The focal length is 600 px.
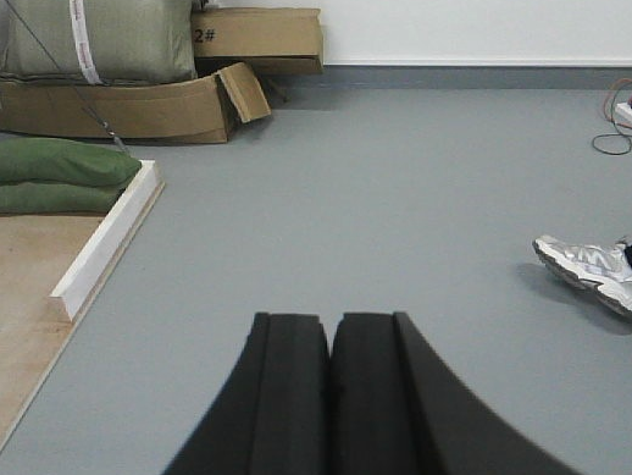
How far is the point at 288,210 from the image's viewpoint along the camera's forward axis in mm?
1824

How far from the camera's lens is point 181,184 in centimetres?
197.5

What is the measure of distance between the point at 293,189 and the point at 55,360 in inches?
33.79

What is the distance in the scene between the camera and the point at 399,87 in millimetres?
2581

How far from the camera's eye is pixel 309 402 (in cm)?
10.6

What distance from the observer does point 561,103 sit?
2.408 m

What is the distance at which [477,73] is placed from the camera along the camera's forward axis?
2510 mm

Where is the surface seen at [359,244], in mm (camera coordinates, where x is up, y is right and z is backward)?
(-20, 119, -1674)

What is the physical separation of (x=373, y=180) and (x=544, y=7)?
108.3 cm

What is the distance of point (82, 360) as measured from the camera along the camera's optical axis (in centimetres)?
135.9

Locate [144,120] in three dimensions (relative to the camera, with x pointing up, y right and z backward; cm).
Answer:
(41.3, -60.2, -212.8)

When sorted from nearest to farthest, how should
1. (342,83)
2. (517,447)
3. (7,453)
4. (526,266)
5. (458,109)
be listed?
(517,447) → (7,453) → (526,266) → (458,109) → (342,83)

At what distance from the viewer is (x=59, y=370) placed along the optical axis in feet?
4.388

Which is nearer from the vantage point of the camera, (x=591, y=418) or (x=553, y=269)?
(x=591, y=418)

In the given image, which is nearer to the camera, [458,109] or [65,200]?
[65,200]

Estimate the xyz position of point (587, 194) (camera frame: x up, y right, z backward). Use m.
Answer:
(0.132, 0.833, -1.849)

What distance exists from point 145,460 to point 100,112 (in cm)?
137.3

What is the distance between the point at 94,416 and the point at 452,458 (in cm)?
127.7

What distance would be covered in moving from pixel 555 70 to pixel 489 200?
0.983 m

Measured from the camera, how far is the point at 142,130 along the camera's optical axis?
2161 millimetres

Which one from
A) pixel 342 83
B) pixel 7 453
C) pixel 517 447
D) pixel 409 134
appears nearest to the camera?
pixel 517 447

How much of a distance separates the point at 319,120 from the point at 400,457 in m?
2.304

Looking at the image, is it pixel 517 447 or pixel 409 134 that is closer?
pixel 517 447
